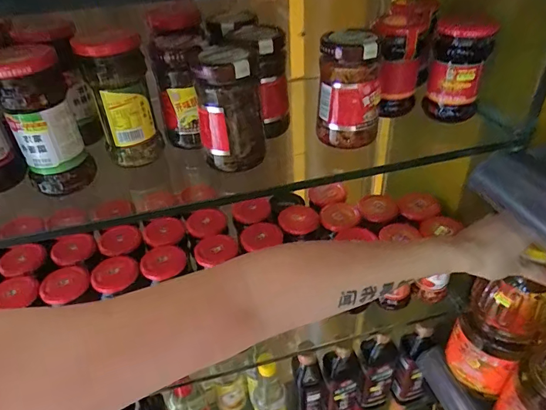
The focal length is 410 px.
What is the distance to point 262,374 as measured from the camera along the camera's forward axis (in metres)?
0.696

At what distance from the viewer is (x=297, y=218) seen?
678 millimetres

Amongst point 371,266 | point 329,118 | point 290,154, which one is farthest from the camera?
point 290,154

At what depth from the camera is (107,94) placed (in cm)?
41.1

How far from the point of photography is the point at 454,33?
0.463 meters

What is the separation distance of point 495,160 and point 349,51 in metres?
0.236

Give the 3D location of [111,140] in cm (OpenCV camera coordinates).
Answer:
(-17.8, -7.2, 45.1)

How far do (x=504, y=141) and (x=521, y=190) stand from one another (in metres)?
0.068

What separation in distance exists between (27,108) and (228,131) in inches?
7.20

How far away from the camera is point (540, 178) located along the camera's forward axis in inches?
19.56

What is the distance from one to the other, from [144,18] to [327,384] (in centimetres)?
67.5

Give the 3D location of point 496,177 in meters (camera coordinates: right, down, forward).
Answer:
(0.279, -0.035, 0.512)

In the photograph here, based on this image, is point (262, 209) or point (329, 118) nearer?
point (329, 118)

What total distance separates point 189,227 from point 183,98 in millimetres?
277

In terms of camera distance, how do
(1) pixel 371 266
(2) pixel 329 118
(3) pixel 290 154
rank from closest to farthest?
(1) pixel 371 266 < (2) pixel 329 118 < (3) pixel 290 154

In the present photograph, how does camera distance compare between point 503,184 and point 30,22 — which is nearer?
point 30,22

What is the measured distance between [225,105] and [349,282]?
0.212 metres

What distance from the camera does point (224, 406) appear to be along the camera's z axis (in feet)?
2.791

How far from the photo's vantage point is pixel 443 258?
451 mm

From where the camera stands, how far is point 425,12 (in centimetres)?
54.8

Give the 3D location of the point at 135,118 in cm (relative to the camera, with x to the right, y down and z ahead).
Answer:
(-14.6, -9.2, 43.5)

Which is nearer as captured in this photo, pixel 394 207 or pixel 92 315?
pixel 92 315

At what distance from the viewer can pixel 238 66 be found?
385 mm
